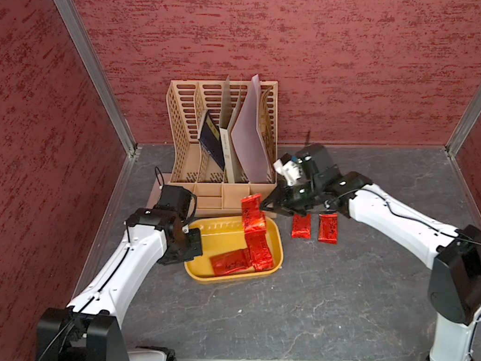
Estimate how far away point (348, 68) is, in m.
1.020
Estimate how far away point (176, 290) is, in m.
0.898
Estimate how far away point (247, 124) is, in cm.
95.8
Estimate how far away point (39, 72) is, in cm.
79.6
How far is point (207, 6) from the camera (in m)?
0.880
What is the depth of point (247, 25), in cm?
91.5
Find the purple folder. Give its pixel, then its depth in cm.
(247, 137), 96.7 cm
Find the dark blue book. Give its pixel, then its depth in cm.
(210, 137), 101.6 cm
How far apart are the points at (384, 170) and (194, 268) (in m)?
0.711
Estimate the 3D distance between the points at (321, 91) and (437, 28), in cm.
36.4
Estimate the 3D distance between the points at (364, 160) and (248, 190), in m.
0.454
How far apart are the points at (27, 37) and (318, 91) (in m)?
0.769
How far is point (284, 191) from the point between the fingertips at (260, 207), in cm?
10.5
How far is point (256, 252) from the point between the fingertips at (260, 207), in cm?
14.1
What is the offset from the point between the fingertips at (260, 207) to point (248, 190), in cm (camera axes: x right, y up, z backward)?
-4.2, 3.7, -17.2
